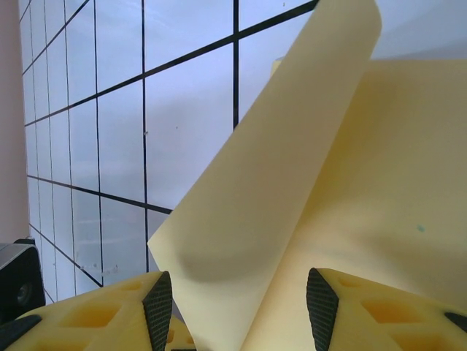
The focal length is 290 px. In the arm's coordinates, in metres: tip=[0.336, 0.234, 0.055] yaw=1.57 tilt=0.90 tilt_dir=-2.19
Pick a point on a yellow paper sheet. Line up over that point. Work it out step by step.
Yellow paper sheet: pixel (221, 244)
Where the gripper would land: (311, 258)
Error right in the picture ≈ -0.004 m
Error up in the picture ≈ 0.013 m
Picture right, in the arm's axes = (cos(yaw), sin(yaw)) = (cos(1.57), sin(1.57)) = (0.001, 1.000)
Picture up, in the arm's axes = (-sin(yaw), cos(yaw)) = (-1.000, 0.001)
Move = error right × picture right + error up × picture up = -0.004 × (0.001, 1.000) + 0.013 × (-1.000, 0.001) = (-0.013, -0.004) m
New position = tip + move = (0.336, 0.234) + (-0.013, -0.004) = (0.323, 0.230) m
Length of the move = √((-0.013)² + (-0.004)²) = 0.014 m
Lined up before moving (within 0.02 m)? 0.014 < 0.02, so yes
